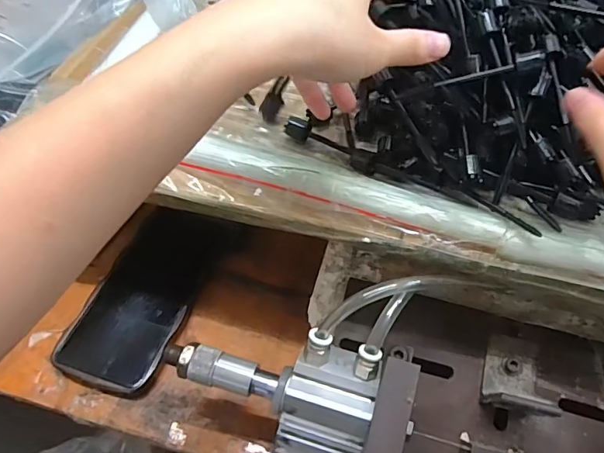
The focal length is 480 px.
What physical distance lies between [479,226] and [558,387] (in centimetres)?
14.0

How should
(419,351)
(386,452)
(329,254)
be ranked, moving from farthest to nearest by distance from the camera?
(329,254) → (419,351) → (386,452)

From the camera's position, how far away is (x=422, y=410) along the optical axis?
32.3 cm

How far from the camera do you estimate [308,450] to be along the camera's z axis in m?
0.290

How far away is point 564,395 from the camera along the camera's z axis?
31.7 centimetres

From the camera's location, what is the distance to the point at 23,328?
0.195m

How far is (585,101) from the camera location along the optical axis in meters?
0.232

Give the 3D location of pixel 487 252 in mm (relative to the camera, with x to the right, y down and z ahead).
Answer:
(111, 15, 278)

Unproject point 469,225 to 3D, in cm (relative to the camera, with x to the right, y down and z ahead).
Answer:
(9.9, -0.1, 27.5)

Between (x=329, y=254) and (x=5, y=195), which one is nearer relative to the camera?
(x=5, y=195)

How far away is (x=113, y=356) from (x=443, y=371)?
0.807 ft

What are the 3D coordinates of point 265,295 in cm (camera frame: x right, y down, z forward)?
(-3.1, 6.1, 41.9)

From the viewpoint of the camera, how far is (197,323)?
15.78 inches

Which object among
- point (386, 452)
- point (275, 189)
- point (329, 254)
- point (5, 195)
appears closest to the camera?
point (5, 195)

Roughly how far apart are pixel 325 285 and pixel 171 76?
23.3 centimetres

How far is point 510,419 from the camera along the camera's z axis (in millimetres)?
314

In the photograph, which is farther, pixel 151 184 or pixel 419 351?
pixel 419 351

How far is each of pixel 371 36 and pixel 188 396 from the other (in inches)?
11.30

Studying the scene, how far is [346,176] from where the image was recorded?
0.978 feet

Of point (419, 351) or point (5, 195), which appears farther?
point (419, 351)

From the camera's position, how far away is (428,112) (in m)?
0.289

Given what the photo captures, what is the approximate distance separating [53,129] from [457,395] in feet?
0.950

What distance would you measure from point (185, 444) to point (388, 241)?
0.208 meters
